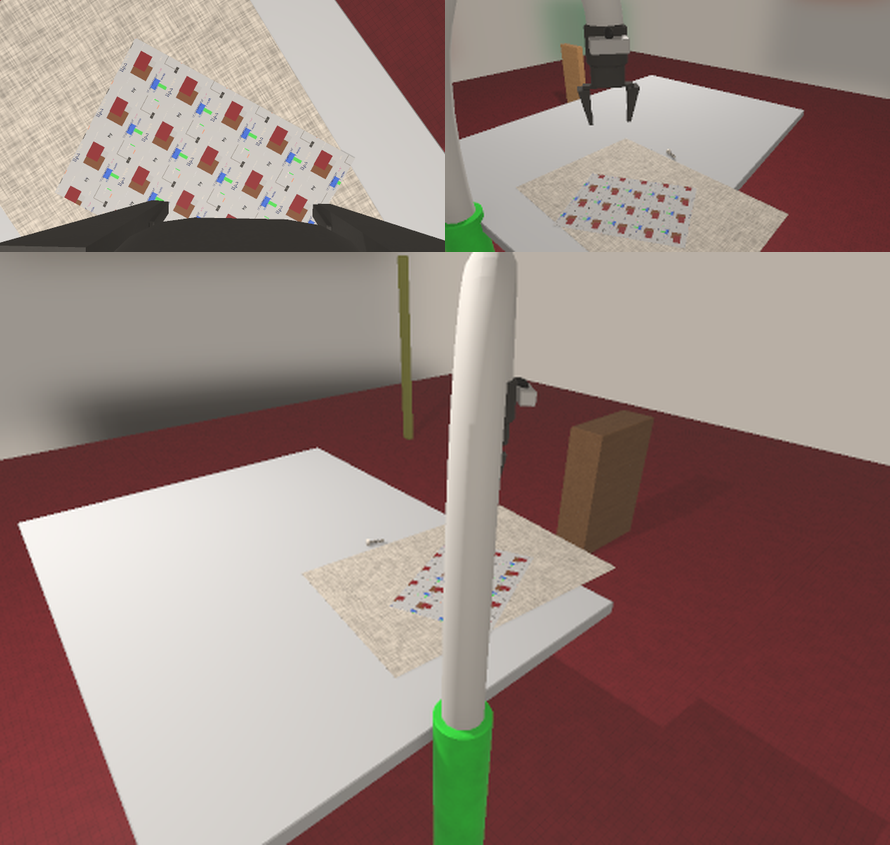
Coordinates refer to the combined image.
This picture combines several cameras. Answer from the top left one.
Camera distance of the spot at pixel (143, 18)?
0.384 metres
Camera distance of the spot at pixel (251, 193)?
0.389 metres
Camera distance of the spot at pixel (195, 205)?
0.393 metres
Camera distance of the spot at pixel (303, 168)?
0.384 metres
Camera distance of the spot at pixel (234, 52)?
0.381 metres
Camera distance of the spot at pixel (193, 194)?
0.393 metres
